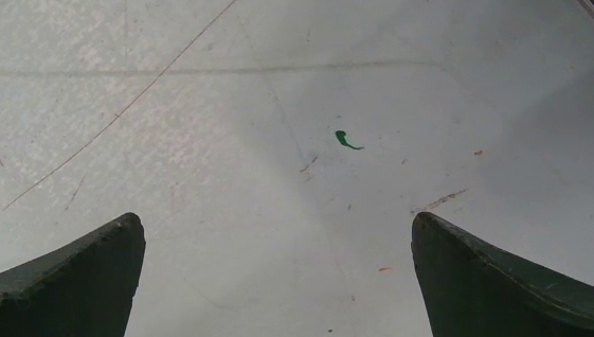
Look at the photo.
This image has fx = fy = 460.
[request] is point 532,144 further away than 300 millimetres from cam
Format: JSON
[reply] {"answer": false}
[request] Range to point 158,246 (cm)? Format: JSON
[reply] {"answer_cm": 21.6}
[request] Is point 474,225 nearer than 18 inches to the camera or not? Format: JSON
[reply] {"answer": true}
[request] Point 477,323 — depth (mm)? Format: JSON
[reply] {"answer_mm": 102}
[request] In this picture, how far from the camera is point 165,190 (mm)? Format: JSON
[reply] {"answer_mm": 203}
